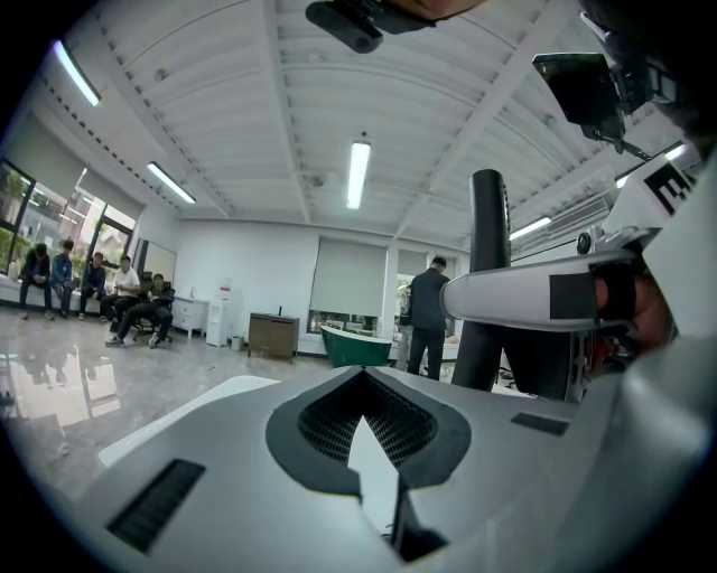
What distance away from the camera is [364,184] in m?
2.315

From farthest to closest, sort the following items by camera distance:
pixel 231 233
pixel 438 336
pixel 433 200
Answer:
pixel 231 233 → pixel 433 200 → pixel 438 336

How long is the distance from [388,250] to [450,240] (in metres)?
1.516

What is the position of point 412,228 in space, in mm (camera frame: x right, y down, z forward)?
(1095, -1215, 3460)

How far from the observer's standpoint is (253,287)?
3.035m

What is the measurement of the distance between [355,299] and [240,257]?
2582mm

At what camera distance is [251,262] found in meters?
3.088

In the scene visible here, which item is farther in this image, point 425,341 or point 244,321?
point 244,321

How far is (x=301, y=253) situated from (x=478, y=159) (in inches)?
130.95

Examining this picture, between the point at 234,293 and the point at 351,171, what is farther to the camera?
the point at 234,293

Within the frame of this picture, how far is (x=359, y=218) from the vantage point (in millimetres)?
3304

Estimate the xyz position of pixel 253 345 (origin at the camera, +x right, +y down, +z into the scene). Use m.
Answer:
(-1.772, 0.990, 2.411)

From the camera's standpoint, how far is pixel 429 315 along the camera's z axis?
5.572ft

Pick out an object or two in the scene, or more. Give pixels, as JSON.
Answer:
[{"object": "dark post", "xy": [489, 224]}]

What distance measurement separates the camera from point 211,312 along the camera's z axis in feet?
7.989

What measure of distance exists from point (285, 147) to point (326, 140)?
0.480 meters

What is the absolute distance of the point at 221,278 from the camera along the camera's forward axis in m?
2.916

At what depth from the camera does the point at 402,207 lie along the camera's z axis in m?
2.800
